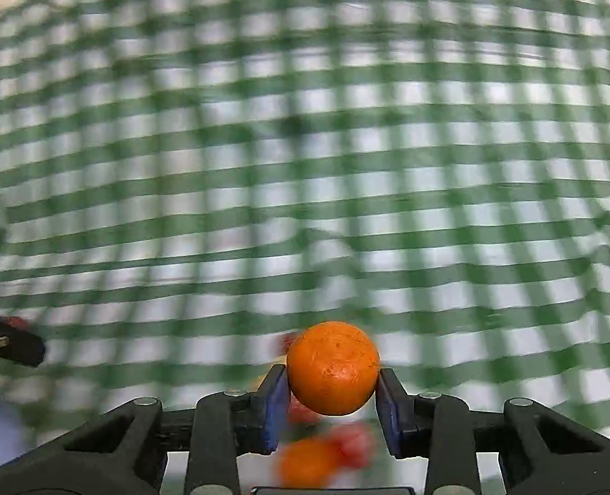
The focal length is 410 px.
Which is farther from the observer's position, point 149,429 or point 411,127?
point 411,127

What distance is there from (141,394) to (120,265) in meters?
0.215

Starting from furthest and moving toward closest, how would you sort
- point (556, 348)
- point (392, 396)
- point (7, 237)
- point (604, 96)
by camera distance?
point (7, 237)
point (604, 96)
point (556, 348)
point (392, 396)

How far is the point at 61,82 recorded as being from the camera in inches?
19.58

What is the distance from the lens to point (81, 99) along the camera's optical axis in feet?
1.651

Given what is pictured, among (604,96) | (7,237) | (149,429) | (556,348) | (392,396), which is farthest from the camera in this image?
(7,237)

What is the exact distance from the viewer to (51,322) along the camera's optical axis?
0.391m

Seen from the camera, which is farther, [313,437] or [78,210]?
[78,210]

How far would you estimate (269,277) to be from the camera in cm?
41.6

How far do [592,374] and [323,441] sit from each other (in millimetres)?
222

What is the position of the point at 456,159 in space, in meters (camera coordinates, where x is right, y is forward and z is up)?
(0.182, 0.469, 0.110)

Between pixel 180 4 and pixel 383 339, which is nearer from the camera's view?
pixel 383 339

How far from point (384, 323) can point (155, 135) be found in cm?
38.3

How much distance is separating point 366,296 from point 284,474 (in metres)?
0.191

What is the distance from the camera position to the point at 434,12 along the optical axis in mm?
457

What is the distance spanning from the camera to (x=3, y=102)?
49.1cm

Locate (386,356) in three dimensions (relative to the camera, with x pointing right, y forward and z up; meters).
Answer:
(0.065, 0.314, -0.086)

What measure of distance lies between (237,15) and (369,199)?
11.86 inches

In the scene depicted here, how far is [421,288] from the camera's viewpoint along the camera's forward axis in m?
0.378

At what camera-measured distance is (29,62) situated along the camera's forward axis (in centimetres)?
49.0

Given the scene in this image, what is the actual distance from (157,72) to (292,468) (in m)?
0.500

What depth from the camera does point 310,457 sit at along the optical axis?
0.226 m

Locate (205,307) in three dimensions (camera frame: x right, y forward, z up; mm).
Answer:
(-97, 390, -57)
